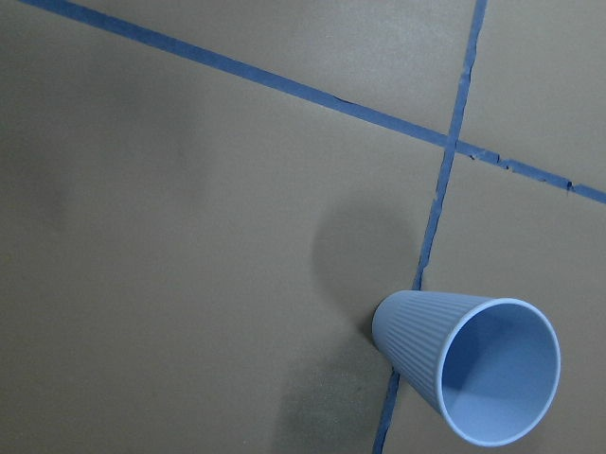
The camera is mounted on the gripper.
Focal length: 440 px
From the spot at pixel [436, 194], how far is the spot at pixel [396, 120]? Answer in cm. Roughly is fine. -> 7
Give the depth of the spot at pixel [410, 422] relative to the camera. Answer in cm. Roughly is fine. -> 35
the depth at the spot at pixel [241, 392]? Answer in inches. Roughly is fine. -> 12
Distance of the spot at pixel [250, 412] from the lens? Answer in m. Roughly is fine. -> 0.31
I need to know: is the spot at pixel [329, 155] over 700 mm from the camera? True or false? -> false
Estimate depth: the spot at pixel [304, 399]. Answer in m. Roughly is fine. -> 0.32
